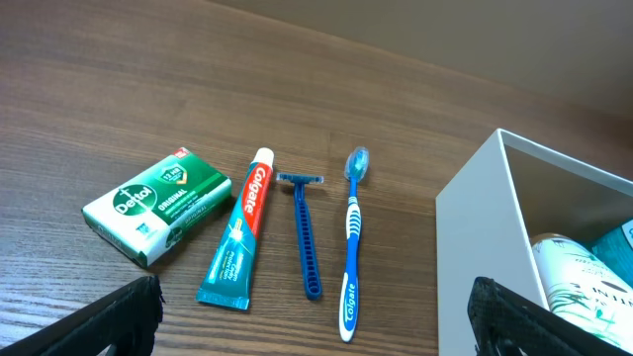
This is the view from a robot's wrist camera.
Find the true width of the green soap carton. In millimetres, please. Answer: 53 millimeters wide.
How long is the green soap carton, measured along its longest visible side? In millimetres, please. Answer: Roughly 86 millimeters at its longest.
